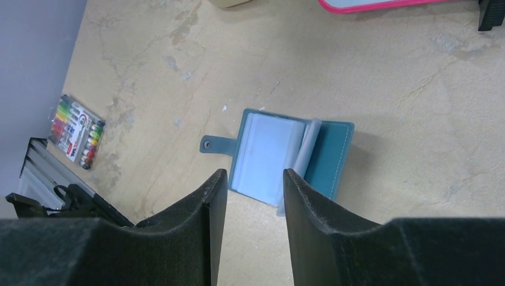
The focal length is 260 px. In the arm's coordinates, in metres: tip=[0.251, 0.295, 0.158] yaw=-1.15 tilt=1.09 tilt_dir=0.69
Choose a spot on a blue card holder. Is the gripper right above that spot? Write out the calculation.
Blue card holder: at (323, 174)
Spot straight below the gripper: (319, 176)
Error right in the picture ≈ 0.016 m
Error up in the picture ≈ 0.002 m
Picture right, in the arm's axes = (cos(yaw), sin(yaw)) = (cos(-1.15), sin(-1.15)) = (0.408, -0.913)
Picture up, in the arm's axes = (-sin(yaw), cos(yaw)) = (0.913, 0.408)
Move = error right × picture right + error up × picture up = 0.016 × (0.408, -0.913) + 0.002 × (0.913, 0.408) = (0.008, -0.014) m
Goal = tip + move = (0.251, 0.295) + (0.008, -0.014) = (0.259, 0.281) m
Length of the move = √(0.008² + (-0.014)²) = 0.016 m
Lined up (within 0.02 m)? 0.016 < 0.02, so yes
